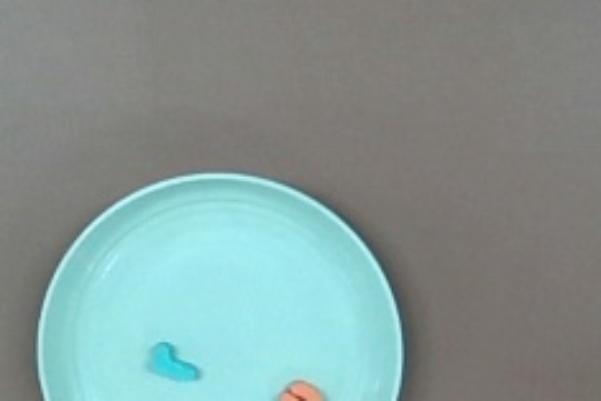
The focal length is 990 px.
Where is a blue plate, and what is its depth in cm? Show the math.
Location: (221, 343)
Opposite edges: (39, 352), (402, 352)
Size in pixels = 402 - 39 = 363 px
True size ~ 19.9 cm
Depth = focal length * true size / size in pixels = 990 * 19.9 / 363 = 54.3 cm
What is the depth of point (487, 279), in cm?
55.7
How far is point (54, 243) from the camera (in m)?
0.556
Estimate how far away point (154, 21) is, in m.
0.536
